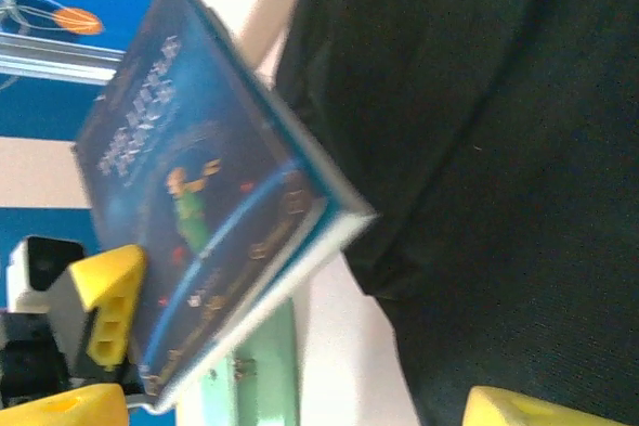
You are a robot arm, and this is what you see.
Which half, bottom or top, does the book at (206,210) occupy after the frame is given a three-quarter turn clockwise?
Bottom.

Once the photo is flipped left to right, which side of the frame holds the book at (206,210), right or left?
Right.

